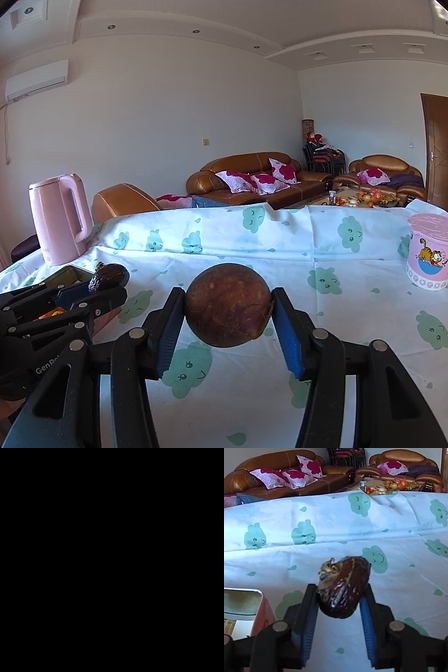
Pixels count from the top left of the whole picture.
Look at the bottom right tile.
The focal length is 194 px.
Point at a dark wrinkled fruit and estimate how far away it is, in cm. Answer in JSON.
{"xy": [343, 591], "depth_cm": 10.1}
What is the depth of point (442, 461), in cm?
341.2
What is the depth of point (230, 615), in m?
0.189
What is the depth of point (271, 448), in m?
2.717
